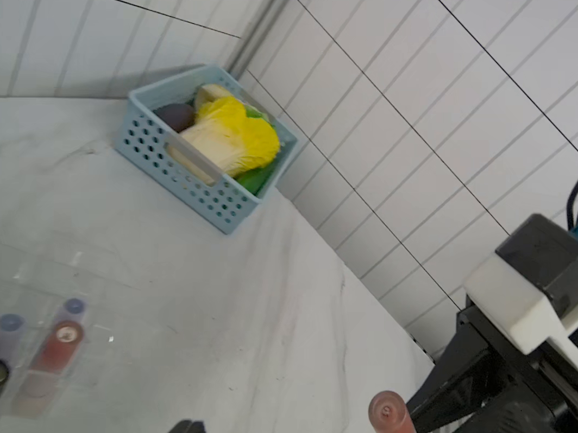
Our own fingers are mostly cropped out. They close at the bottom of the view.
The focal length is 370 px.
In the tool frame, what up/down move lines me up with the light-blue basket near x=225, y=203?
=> Down: 0.115 m.
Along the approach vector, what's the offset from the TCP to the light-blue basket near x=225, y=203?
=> About 0.400 m.
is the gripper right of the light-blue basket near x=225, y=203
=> Yes.
